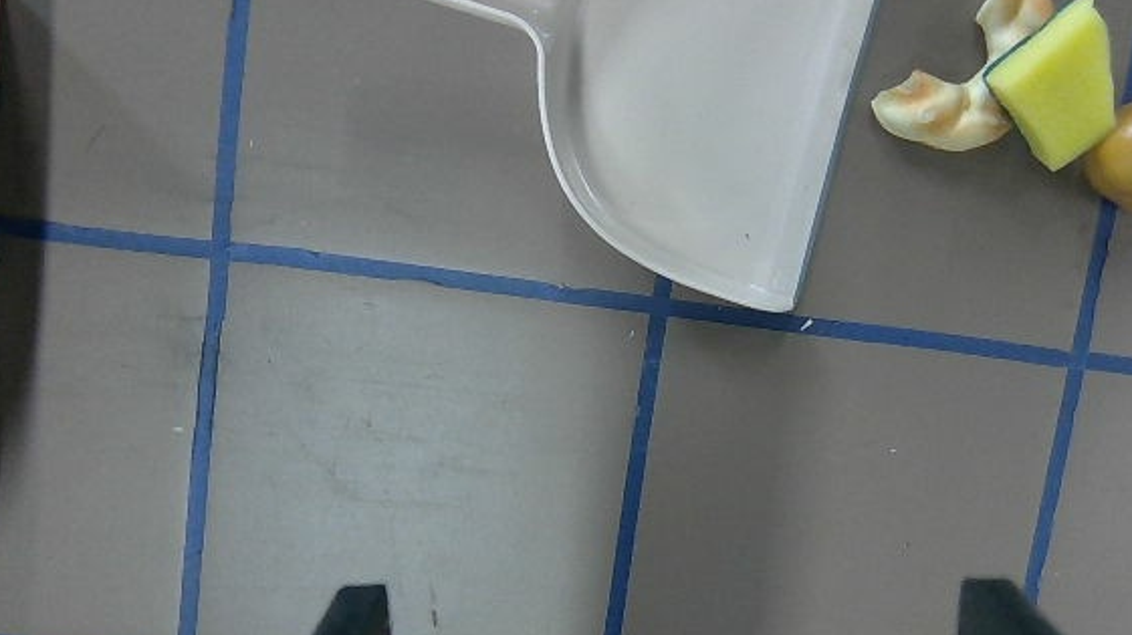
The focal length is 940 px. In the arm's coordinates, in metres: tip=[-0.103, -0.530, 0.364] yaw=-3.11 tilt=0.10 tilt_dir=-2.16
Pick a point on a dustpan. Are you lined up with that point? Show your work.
Dustpan: pixel (721, 79)
Going straight down, the gripper lands at: (602, 350)
Gap right in the picture ~ 0.066 m
Gap up in the picture ~ 0.145 m
Picture right, in the arm's axes = (cos(yaw), sin(yaw)) = (cos(-3.11), sin(-3.11)) = (-1.000, -0.032)
Picture up, in the arm's axes = (-sin(yaw), cos(yaw)) = (0.032, -1.000)
Move = gap right * picture right + gap up * picture up = 0.066 * (-1.000, -0.032) + 0.145 * (0.032, -1.000) = (-0.061, -0.147) m
New position = tip + move = (-0.103, -0.530) + (-0.061, -0.147) = (-0.164, -0.677) m
Length of the move = sqrt((-0.061)**2 + (-0.147)**2) = 0.159 m
Lined up (within 0.02 m)? 0.159 >= 0.02, so no
